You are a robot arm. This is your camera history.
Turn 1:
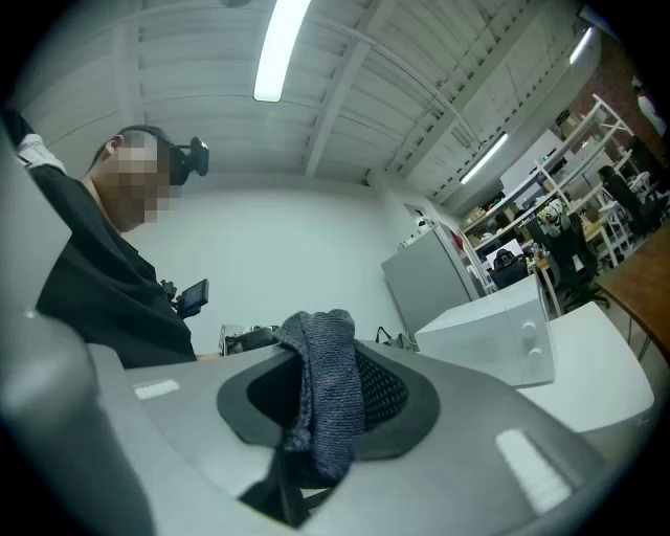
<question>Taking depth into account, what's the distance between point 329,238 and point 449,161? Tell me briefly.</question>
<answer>Just about 2.42 m.</answer>
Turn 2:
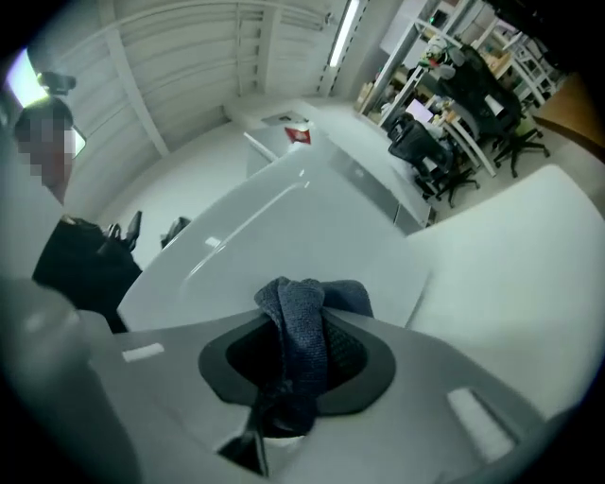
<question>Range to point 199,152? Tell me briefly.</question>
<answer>That's 1.19 m.</answer>
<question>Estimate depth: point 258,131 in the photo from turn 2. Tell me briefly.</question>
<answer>It's about 0.59 m away.</answer>
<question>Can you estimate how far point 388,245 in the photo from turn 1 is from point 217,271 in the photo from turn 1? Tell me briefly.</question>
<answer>approx 1.53 m</answer>
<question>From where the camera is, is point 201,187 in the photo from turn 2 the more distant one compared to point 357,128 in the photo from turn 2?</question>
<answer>nope</answer>
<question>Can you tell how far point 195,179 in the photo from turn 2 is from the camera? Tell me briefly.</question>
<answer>The depth is 1.10 m.</answer>
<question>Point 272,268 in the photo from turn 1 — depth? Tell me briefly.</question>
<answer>I'd say 1.02 m.</answer>
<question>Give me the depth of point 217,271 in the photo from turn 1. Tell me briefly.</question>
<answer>It's 0.87 m away.</answer>
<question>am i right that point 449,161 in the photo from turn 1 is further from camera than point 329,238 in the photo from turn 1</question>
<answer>yep</answer>
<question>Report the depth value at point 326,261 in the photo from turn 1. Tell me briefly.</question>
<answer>1.22 m or so.</answer>
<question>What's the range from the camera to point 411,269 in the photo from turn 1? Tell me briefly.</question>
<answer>About 1.07 m.</answer>
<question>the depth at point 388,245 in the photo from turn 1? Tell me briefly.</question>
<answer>Roughly 1.62 m.</answer>
